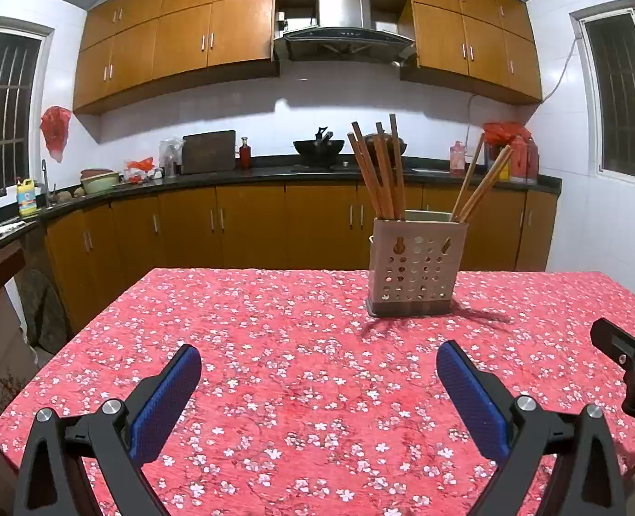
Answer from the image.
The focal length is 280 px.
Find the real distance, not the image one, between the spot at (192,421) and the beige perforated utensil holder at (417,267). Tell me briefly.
The distance is about 33.1 cm.

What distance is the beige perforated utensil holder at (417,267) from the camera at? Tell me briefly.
Approximately 37.4 cm.

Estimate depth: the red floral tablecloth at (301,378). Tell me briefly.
Close to 28.3 cm.

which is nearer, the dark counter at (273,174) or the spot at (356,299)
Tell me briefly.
The spot at (356,299) is closer to the camera.

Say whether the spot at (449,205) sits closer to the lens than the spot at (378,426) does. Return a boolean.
False

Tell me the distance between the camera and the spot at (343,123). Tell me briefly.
187.5 cm, roughly.

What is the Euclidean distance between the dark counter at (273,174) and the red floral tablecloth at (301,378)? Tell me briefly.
131.6 cm

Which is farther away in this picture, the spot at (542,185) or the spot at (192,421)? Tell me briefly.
It's the spot at (542,185).

